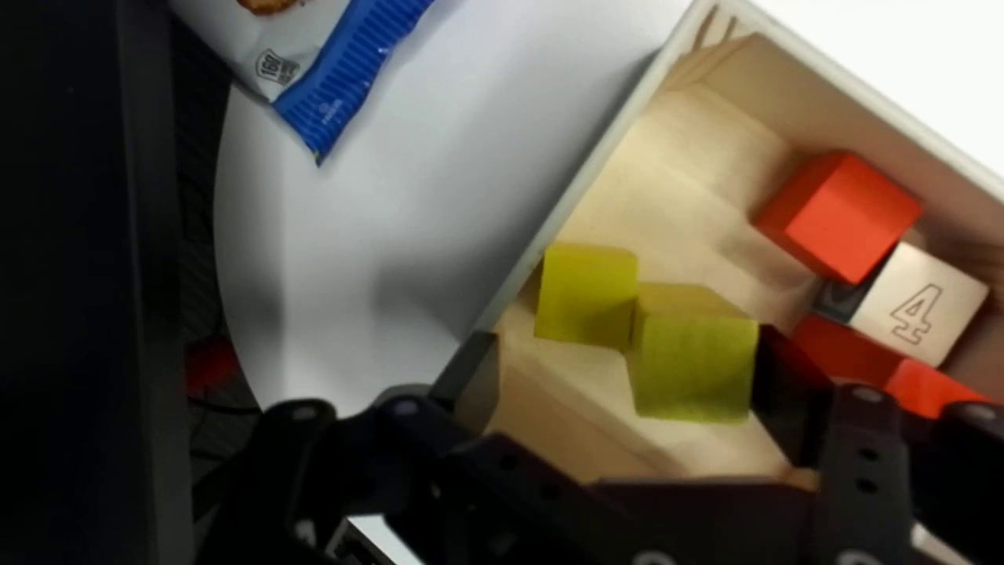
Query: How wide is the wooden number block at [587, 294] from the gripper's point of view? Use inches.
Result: 1.1 inches
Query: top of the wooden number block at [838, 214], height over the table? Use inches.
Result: 1.3 inches
